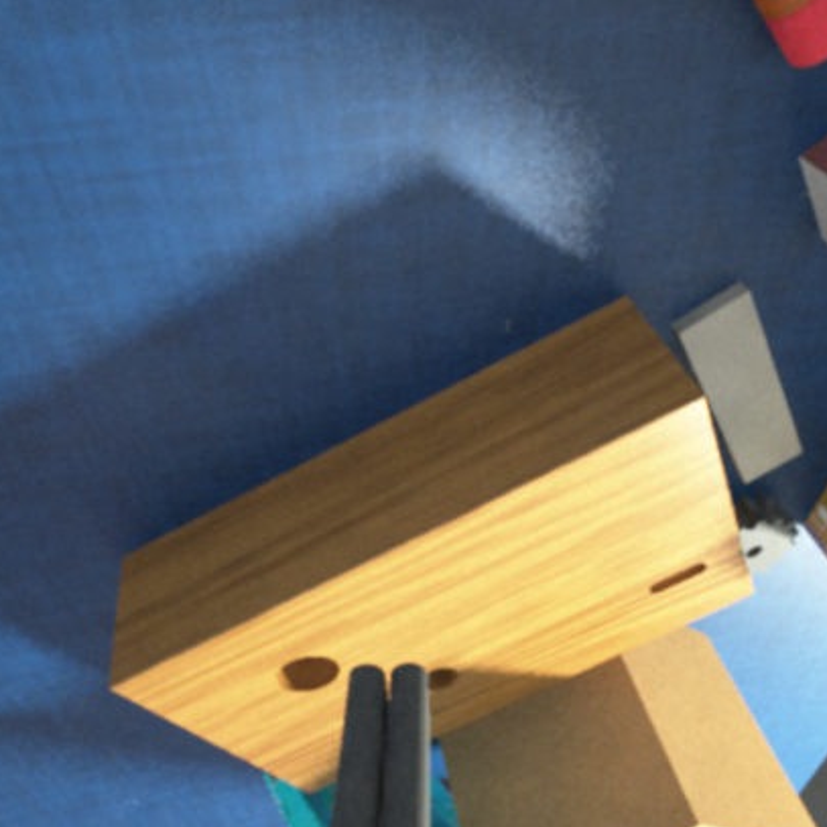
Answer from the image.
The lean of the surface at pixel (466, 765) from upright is 0°.
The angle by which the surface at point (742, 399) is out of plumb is 90°.
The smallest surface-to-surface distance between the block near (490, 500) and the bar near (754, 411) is 0.3 inches.
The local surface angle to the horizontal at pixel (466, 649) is 0°.
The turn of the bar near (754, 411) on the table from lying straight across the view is 57°.
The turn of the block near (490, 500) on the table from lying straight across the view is 27°.
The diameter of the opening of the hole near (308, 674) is 0.6 inches.
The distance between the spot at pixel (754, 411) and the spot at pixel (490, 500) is 3.8 inches.
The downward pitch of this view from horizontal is 50°.
